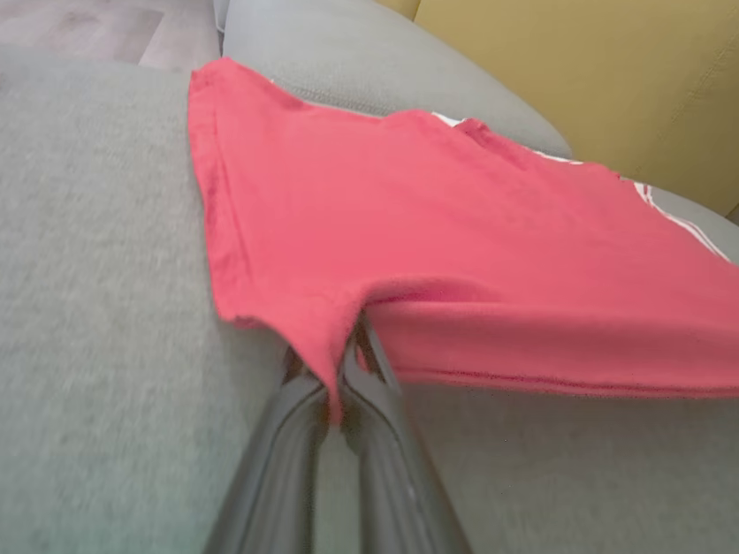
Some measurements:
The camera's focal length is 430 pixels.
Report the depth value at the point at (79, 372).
Roughly 12.2 cm
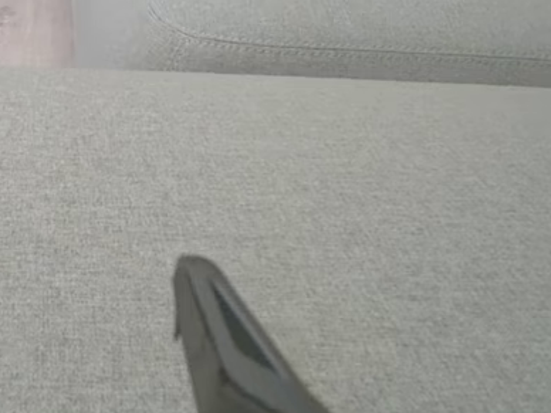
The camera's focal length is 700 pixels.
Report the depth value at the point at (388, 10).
Roughly 64.5 cm
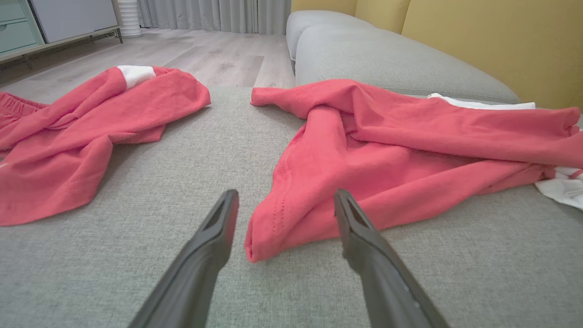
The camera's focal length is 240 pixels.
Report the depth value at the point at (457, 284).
Roughly 14.0 cm
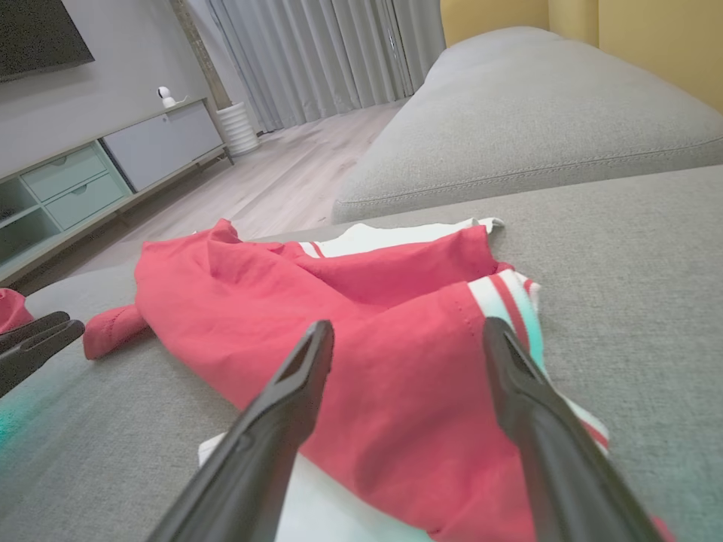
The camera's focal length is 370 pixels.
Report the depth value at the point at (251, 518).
Roughly 5.9 cm
